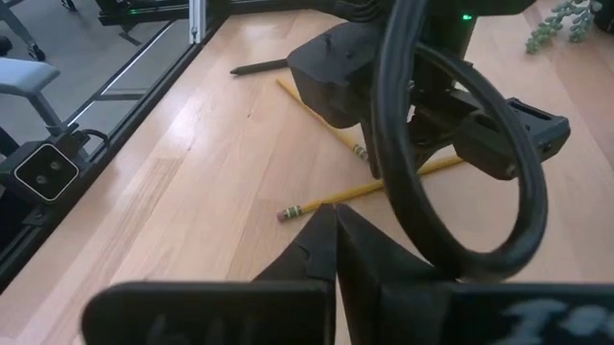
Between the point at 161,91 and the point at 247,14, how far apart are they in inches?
9.45

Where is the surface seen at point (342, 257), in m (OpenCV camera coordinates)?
(0.011, 0.025, 0.091)

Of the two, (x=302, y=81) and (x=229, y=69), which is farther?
(x=229, y=69)

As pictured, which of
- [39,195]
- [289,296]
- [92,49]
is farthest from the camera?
[92,49]

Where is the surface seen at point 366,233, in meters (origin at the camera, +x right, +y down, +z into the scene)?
(0.016, 0.016, 0.084)

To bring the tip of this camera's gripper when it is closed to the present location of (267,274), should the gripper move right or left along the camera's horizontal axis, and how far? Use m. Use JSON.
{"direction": "left", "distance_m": 0.018}

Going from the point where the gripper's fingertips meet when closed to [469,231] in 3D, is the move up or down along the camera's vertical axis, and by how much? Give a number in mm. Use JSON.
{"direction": "down", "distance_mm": 25}

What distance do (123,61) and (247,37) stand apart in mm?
2377

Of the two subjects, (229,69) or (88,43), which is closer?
(229,69)

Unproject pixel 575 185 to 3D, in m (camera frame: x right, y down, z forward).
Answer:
(0.206, 0.010, 0.237)

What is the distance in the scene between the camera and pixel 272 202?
0.890ft

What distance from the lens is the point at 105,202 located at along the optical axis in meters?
0.30

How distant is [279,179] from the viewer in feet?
0.94

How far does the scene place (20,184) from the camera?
27.0 cm

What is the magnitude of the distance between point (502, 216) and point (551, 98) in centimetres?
16.0

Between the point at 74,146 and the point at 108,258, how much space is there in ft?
0.46

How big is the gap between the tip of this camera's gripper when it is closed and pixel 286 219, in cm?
15.2

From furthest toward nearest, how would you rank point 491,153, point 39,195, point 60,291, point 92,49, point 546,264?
point 92,49 > point 39,195 > point 60,291 > point 546,264 > point 491,153

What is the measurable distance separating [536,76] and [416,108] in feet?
0.76

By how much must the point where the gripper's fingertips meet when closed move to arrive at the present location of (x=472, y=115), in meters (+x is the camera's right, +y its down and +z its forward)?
(0.079, -0.049, 0.057)

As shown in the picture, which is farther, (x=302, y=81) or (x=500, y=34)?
(x=500, y=34)

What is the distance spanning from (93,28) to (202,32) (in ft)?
10.95

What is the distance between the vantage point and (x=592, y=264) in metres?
0.20

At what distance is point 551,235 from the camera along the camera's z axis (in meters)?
0.21

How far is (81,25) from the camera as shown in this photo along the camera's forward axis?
3.11 m

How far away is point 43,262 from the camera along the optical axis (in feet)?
0.87

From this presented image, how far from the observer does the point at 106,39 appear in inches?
108.31
